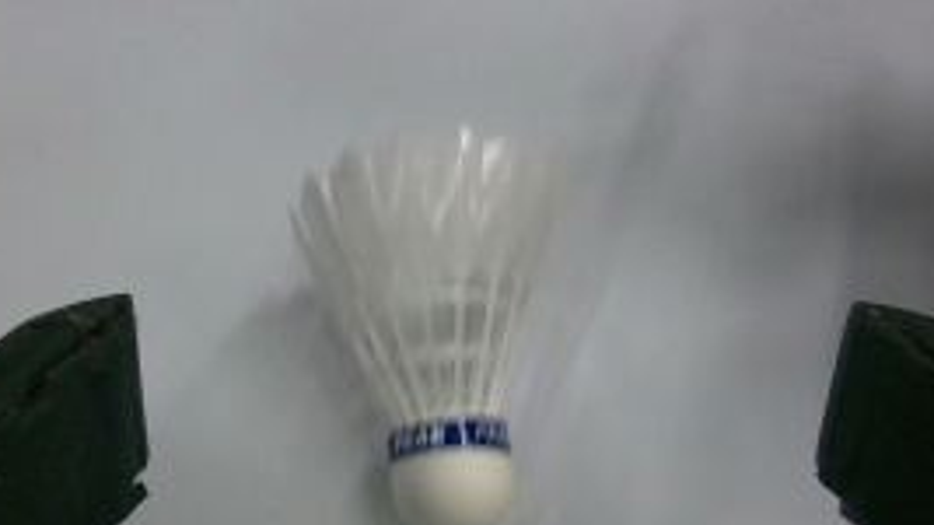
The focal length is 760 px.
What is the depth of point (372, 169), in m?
0.163
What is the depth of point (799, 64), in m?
0.287
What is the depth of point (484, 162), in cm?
16.2
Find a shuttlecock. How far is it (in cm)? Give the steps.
Location: (435, 344)
Endpoints: (399, 142), (514, 461)
Apparent span = sqrt((514 - 399)^2 + (461 - 142)^2) = 339 px
Real span: about 7.2 cm
Distance from the camera = focal length * real span / apparent span = 760 * 7.2 / 339 = 16.1 cm
